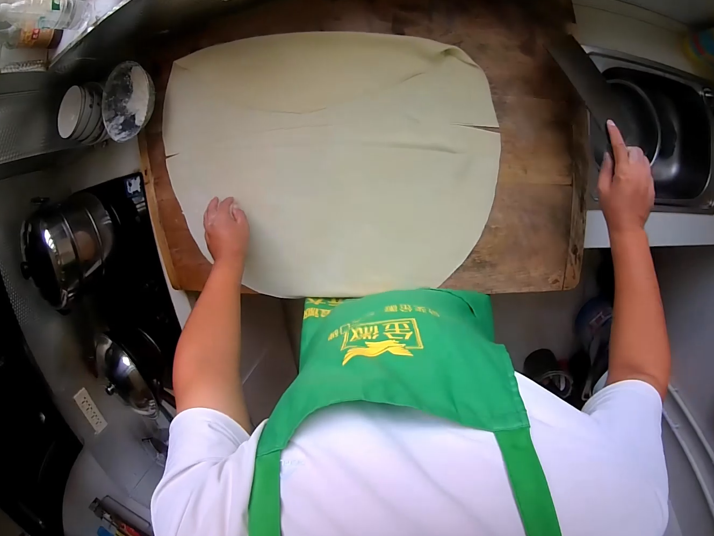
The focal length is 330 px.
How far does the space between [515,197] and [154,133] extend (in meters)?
0.795

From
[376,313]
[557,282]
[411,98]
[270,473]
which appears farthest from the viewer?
[557,282]

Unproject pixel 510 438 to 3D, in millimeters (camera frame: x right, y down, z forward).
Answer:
(115, 132, 209)

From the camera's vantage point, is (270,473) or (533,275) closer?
(270,473)

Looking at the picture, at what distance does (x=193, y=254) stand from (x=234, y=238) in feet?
0.878

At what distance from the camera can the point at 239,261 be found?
550 mm

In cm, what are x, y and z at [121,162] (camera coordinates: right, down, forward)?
(-68.6, -29.1, 74.6)

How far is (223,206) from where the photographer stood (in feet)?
1.989

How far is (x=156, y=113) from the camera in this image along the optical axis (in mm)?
606

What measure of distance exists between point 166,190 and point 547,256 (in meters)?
0.853

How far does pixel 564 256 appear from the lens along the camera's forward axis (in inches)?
22.23

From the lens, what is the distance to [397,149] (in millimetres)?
528

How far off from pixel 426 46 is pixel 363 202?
0.296m

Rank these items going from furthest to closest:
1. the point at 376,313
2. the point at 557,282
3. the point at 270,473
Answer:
the point at 557,282 > the point at 376,313 > the point at 270,473

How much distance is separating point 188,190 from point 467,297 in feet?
2.045

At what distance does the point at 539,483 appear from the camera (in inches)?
6.68

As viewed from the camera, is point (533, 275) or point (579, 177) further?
point (533, 275)

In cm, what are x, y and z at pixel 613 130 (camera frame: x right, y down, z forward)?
(37.4, -19.5, 34.4)

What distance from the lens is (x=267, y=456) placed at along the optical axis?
227 mm

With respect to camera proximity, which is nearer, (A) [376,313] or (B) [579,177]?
(A) [376,313]

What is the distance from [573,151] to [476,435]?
0.521 metres

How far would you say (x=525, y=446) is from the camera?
20.1 cm

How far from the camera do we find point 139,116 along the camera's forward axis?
598 millimetres
